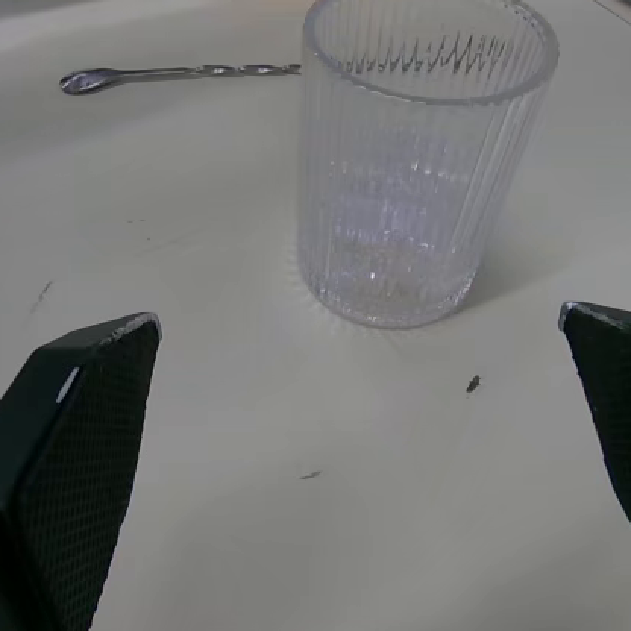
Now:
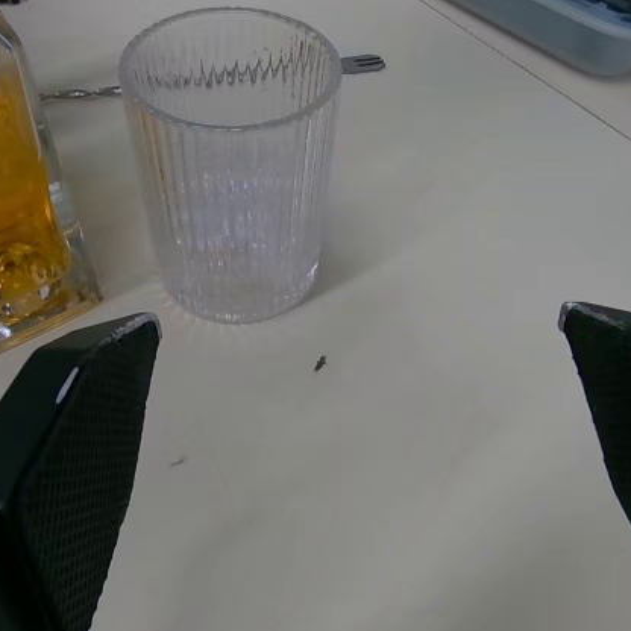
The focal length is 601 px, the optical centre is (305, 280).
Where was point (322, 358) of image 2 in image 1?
[475, 379]
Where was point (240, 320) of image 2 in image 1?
[385, 325]
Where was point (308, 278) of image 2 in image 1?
[465, 286]
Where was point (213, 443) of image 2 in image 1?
[350, 459]
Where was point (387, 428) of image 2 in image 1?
[551, 469]
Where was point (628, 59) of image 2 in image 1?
out of view
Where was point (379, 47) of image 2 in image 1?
hidden
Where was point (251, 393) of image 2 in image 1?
[394, 408]
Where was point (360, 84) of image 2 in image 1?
hidden
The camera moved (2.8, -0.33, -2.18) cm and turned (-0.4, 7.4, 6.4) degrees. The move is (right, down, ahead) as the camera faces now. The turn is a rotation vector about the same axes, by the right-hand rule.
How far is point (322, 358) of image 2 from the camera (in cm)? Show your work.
Same point in image 1: (475, 379)
Lens distortion: small
Corrected for the turn = (475, 379) rotated by (0.4, -7.4, -6.4) degrees = (403, 357)
Shift in x = 403 − 322 = 81 px
Pixels from centre = 403 − 305 = 98 px
Depth = (focal length × move right − pixels from centre × move ahead) / shift = (601 × 2.8 − 98 × (-2.18)) / 81 = (1682.8 − (-213.64)) / 81 = 1896.44 / 81 = 23.4 cm
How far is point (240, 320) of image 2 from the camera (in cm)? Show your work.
Same point in image 1: (385, 325)
Lens distortion: small
Corrected for the turn = (385, 325) rotated by (0.4, -7.4, -6.4) degrees = (311, 316)
Shift in x = 311 − 240 = 71 px
Pixels from centre = 311 − 305 = 6 px
Depth = (focal length × move right − pixels from centre × move ahead) / shift = (601 × 2.8 − 6 × (-2.18)) / 71 = (1682.8 − (-13.08)) / 71 = 1695.88 / 71 = 23.9 cm
